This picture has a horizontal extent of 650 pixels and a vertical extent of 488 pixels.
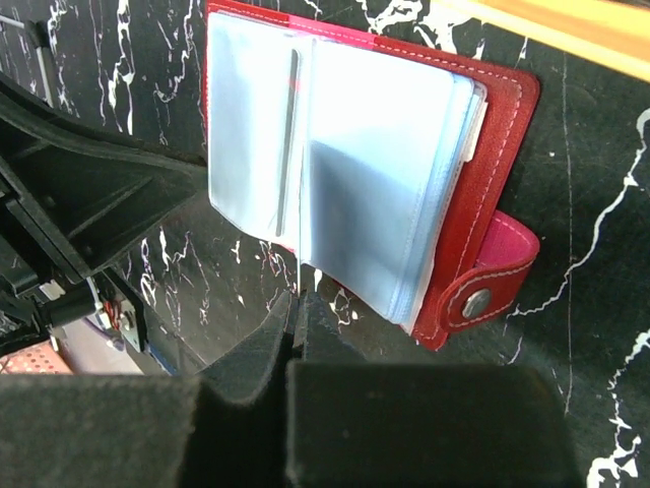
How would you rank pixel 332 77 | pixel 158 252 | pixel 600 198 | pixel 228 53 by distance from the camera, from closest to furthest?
pixel 600 198
pixel 332 77
pixel 228 53
pixel 158 252

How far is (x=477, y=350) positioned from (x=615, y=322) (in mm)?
49

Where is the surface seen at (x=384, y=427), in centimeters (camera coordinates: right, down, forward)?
(0.4, 1.3, 3.0)

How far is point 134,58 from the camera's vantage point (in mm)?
276

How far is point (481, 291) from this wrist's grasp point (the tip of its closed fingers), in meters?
0.059

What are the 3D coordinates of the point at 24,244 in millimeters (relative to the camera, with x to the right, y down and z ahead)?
(-129, 0, 187)

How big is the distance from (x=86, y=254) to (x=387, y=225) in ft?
0.473

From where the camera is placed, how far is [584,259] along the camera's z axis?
5.06 inches

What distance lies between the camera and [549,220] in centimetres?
13.2

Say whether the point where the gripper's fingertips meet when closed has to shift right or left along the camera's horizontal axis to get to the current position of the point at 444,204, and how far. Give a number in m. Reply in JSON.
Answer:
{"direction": "right", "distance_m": 0.047}

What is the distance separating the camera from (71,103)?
37.9 cm

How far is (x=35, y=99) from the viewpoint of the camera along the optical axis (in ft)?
0.649

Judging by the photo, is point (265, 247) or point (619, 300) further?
point (265, 247)

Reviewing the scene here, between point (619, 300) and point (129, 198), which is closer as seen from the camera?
point (619, 300)

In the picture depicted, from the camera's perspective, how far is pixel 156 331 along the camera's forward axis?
42.2 centimetres

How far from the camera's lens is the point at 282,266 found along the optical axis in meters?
0.235

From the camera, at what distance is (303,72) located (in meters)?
0.167

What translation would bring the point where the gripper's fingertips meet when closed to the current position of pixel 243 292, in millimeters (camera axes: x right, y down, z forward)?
(-42, 11, 126)

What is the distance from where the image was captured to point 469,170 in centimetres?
13.8

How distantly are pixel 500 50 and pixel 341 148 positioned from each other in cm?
6.1

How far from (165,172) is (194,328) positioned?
166mm

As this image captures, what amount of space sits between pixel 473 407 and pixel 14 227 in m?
0.209

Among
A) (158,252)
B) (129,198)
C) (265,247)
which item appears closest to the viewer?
(129,198)

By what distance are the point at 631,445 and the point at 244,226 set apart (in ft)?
0.559

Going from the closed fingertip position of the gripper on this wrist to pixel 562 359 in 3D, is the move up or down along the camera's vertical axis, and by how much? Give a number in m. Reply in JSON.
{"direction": "down", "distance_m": 0.018}

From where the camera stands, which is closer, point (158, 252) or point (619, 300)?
point (619, 300)

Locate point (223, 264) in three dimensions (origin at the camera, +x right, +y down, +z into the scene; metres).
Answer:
(-0.064, 0.013, 0.280)
